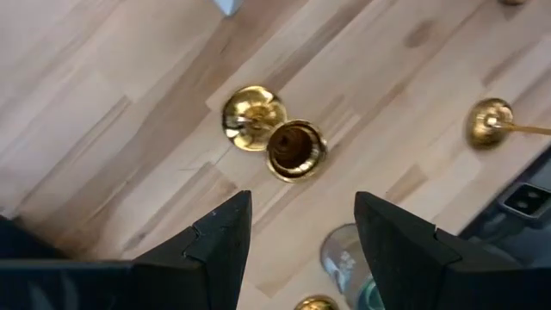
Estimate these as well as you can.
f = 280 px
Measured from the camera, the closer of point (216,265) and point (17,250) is point (216,265).
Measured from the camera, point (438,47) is 32.0 cm away.
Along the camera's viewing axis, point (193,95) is 27.7 cm out.
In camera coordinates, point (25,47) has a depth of 23.9 cm.
